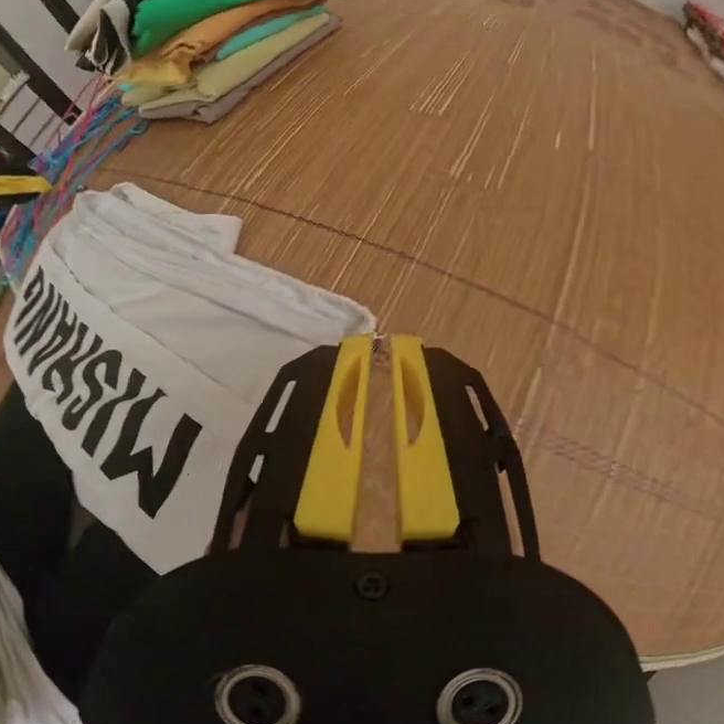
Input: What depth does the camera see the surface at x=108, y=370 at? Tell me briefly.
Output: The camera sees the surface at x=108, y=370 at a depth of 9.6 inches.
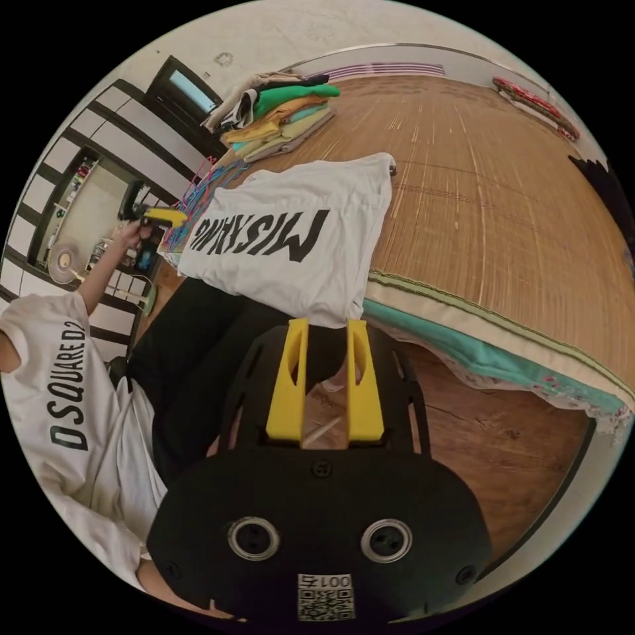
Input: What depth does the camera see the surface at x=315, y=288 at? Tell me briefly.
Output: The camera sees the surface at x=315, y=288 at a depth of 7.7 inches.
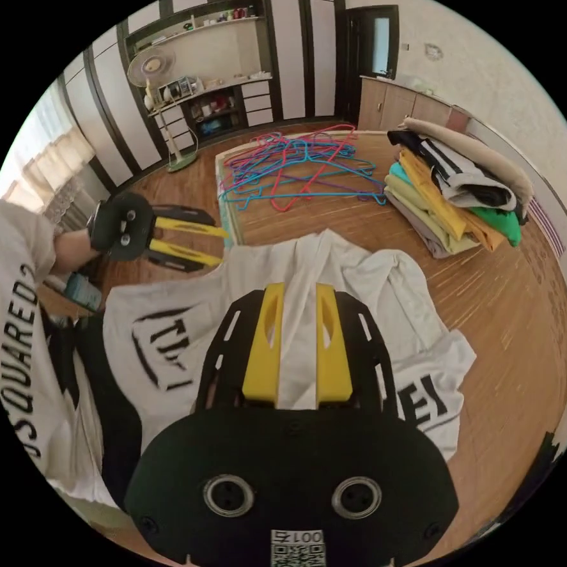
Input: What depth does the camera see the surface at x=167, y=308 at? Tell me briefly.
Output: The camera sees the surface at x=167, y=308 at a depth of 11.6 inches.
